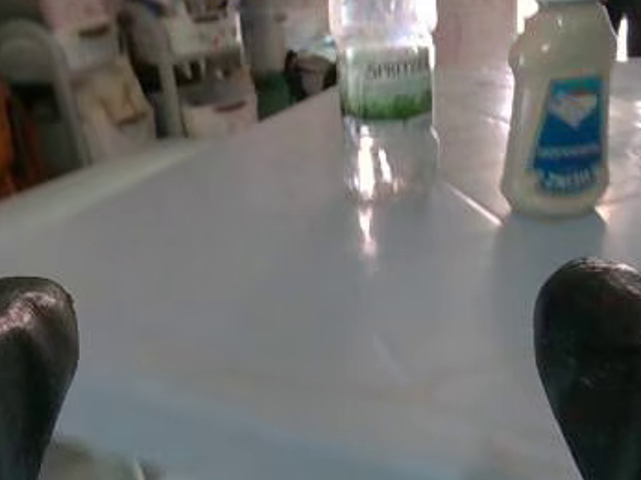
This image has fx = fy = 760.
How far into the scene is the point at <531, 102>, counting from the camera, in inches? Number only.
16.1
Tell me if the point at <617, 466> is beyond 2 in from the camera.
Yes.
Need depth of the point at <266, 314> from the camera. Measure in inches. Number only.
13.9
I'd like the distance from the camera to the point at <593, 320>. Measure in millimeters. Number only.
88
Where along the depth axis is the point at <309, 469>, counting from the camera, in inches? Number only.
10.1
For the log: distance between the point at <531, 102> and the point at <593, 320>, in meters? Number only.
0.340
